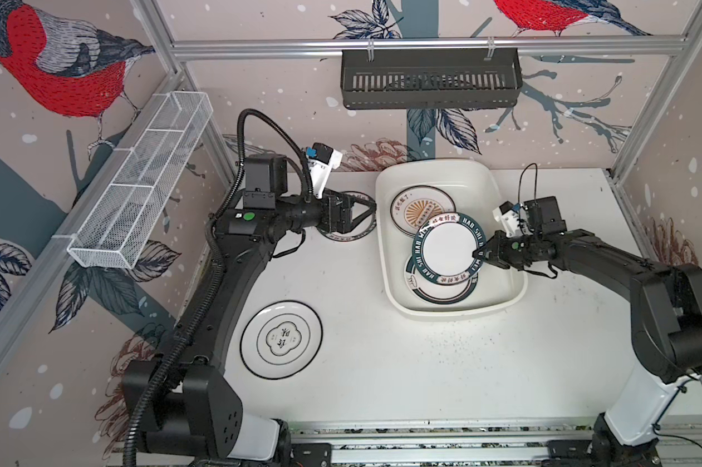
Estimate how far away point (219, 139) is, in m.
1.168
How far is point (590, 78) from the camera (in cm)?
103.8
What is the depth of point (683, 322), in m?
0.514
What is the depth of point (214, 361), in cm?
43.7
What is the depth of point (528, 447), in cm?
77.8
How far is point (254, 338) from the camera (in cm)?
90.7
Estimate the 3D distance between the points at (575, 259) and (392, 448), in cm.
49.9
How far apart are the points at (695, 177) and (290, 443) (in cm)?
101.3
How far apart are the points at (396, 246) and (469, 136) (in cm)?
40.0
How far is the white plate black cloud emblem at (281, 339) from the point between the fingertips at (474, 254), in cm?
47.6
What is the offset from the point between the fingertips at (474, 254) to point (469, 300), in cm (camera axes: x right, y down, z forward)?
-0.9, 10.9, 0.7
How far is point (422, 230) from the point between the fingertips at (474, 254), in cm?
13.9
